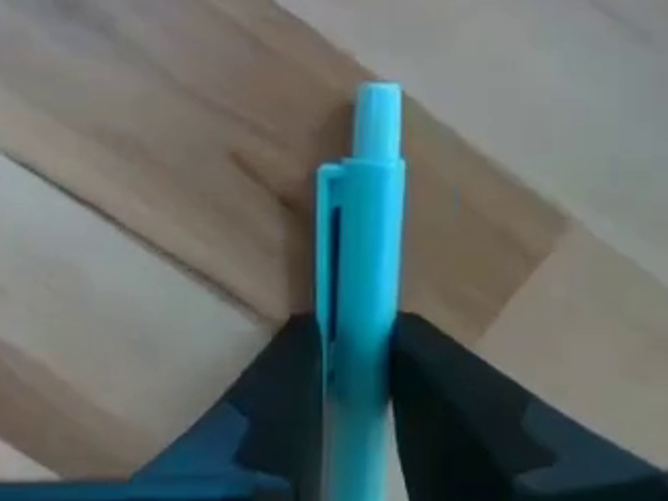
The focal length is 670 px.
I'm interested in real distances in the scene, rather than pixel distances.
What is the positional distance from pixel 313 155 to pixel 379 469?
4.6 cm

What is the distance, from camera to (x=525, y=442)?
0.219ft

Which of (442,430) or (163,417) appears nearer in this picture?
(442,430)

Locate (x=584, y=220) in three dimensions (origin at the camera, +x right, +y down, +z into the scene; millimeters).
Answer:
(36, -4, 98)

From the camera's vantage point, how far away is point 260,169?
3.65 inches

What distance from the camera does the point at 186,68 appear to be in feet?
0.291

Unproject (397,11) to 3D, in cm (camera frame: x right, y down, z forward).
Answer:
(0.8, -3.2, 8.9)

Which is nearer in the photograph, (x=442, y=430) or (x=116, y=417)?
(x=442, y=430)

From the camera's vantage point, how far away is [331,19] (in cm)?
8.9

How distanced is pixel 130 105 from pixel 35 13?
1.7 centimetres

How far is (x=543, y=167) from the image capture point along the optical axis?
0.314 ft

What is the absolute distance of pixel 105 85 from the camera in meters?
0.088

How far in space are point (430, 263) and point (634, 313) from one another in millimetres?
32

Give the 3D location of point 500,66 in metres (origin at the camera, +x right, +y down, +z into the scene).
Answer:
(0.023, -0.025, 0.092)

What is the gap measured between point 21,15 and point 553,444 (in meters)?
0.083

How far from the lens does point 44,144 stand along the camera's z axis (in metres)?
0.090

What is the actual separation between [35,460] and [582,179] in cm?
9.2

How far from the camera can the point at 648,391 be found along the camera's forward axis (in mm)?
105

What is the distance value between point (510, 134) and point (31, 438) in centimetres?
8.4

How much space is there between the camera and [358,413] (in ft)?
0.311
